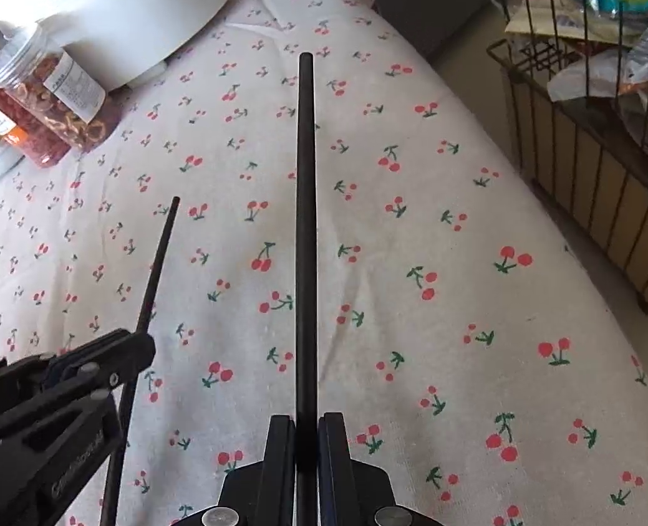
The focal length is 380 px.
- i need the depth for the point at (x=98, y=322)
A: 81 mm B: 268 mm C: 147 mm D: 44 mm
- B
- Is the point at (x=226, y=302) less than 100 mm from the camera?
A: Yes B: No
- B
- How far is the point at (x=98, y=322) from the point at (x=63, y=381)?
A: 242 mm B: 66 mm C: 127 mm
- C
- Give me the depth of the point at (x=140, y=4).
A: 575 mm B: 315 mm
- B
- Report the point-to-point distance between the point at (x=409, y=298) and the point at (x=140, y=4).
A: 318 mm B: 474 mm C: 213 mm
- A
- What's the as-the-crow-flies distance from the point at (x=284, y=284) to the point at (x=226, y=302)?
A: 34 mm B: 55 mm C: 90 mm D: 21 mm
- A
